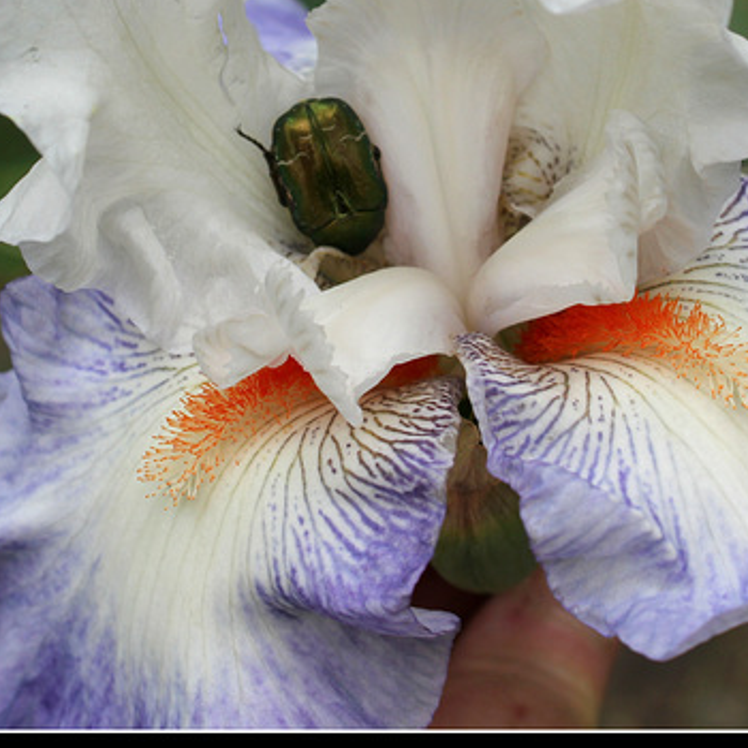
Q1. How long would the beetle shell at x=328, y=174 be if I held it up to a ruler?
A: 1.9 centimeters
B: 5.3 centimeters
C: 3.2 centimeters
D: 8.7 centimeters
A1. A

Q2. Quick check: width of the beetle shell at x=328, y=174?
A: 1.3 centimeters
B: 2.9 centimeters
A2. A

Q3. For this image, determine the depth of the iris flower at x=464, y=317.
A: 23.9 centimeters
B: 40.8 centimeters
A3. A

